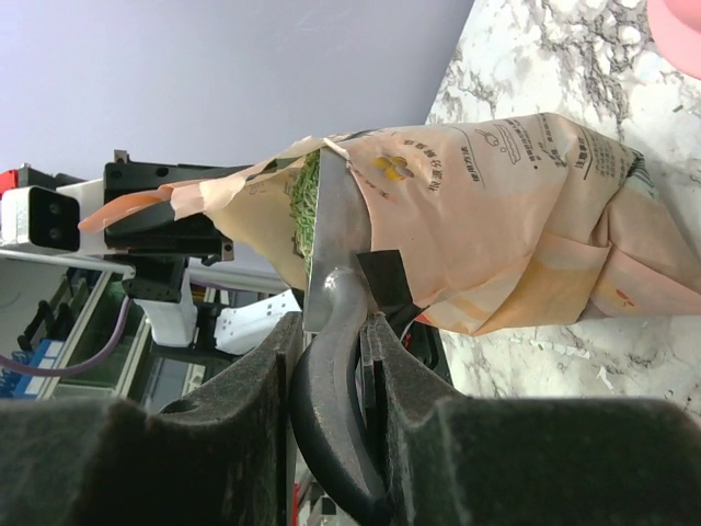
Next, the distance between the spot at (451, 256) and the spot at (82, 335). Measure in millimetres.
2803 mm.

How far does the spot at (278, 311) lie from the point of view of this shot? Measure in millimetres.
580 mm.

Which is at less depth: the spot at (355, 312) or the spot at (223, 68)?
The spot at (355, 312).

Distance of the spot at (55, 305) from the lens? Measure in millimetres.
2587 mm.

From where this photo was taken, how far away is the spot at (451, 256)? Measure in millimetres.
192 mm.

